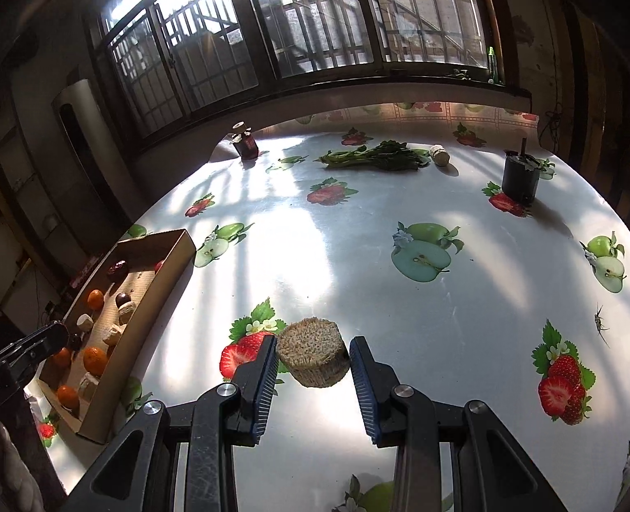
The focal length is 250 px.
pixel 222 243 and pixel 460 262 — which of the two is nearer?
pixel 460 262

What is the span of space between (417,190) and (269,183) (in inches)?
10.23

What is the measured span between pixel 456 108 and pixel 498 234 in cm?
38.9

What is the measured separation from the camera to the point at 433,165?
37.5 centimetres

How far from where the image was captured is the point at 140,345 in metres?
0.220

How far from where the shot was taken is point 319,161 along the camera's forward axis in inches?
17.46

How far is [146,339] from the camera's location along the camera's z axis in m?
0.230

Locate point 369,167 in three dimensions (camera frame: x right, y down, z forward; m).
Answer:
(0.093, -0.152, 0.405)

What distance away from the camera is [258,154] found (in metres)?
0.621

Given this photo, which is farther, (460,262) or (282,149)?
(282,149)

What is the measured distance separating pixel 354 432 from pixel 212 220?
1.213ft

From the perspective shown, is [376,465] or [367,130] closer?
[376,465]

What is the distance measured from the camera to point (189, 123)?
1.401 metres

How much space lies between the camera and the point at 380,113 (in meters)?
0.520

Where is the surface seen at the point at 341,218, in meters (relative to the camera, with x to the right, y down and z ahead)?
(0.033, -0.047, 0.309)

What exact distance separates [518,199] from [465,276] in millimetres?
187

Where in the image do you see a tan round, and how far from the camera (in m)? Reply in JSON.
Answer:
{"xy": [313, 357], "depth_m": 0.102}

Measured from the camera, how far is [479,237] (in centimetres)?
23.5
